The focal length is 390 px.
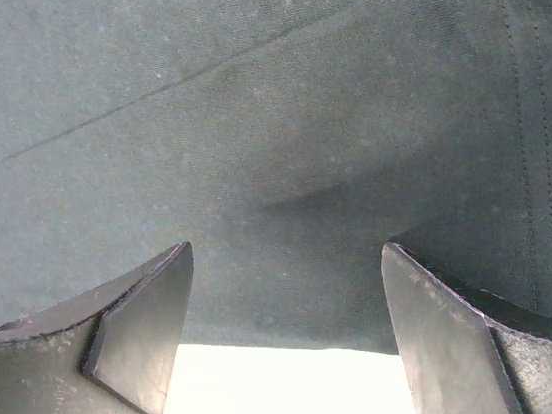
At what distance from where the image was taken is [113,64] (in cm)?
16.7

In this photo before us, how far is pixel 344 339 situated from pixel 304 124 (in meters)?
0.096

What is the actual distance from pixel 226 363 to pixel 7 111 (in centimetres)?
18.1

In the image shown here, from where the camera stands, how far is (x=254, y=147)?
0.154m

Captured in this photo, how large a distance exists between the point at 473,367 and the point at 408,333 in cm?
4.2

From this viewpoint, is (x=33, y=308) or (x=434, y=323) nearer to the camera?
(x=434, y=323)

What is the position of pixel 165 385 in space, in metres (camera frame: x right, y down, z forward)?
(-0.033, 0.053, 0.118)

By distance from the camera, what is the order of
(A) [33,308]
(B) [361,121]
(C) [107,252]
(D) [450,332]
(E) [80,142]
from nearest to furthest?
(D) [450,332], (B) [361,121], (E) [80,142], (C) [107,252], (A) [33,308]

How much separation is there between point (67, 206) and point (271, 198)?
0.432 ft

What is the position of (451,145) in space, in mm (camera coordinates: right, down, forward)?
(55, -19, 121)

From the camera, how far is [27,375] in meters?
0.058

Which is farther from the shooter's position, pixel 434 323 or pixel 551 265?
pixel 551 265

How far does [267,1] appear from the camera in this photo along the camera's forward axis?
0.127m

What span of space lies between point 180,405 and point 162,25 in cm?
24.2

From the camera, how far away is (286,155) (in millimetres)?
149

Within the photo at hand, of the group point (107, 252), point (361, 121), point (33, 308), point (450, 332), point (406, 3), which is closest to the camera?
point (450, 332)

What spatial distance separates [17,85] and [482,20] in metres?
0.208

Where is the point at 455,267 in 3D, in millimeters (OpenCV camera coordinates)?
(63, 21, 136)

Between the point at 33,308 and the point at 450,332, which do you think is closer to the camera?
the point at 450,332

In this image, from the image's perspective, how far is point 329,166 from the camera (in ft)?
0.469

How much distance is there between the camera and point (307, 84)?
134mm

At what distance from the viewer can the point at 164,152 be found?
0.175 meters

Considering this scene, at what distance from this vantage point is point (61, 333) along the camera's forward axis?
0.066m
